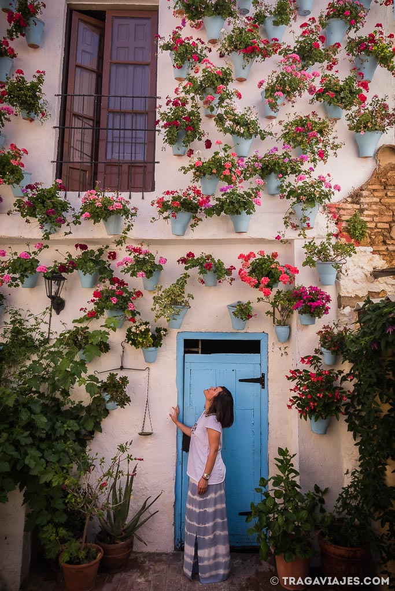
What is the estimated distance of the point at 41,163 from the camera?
4.92 meters

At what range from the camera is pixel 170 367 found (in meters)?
4.77

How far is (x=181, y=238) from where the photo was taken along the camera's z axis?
15.4 ft

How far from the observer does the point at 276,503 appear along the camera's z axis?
3.99 meters

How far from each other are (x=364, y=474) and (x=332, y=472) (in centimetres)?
63

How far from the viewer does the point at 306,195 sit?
14.7 ft

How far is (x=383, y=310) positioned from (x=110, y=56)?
14.8 feet

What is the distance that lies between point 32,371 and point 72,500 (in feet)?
4.02

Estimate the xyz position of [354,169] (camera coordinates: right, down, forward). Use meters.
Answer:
(1.81, -1.45, 4.82)

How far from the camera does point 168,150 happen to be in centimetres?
495

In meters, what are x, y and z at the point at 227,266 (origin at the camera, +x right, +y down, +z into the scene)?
(0.35, -0.34, 4.88)

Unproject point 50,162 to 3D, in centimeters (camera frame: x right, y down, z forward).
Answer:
(-173, -157, 491)

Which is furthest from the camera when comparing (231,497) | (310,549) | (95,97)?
(95,97)

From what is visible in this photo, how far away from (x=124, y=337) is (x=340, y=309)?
7.99ft

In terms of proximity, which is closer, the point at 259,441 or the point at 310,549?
the point at 310,549

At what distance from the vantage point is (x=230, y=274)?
4.63 meters

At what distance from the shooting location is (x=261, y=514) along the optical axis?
3.87 meters

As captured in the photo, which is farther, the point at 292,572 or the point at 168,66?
the point at 168,66

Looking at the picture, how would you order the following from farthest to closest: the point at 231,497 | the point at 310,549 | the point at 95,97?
the point at 95,97 → the point at 231,497 → the point at 310,549

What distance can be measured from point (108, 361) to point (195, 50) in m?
3.74

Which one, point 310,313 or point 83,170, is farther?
point 83,170

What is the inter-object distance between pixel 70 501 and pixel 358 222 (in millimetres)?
4122

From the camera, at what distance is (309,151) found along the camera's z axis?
15.4 feet
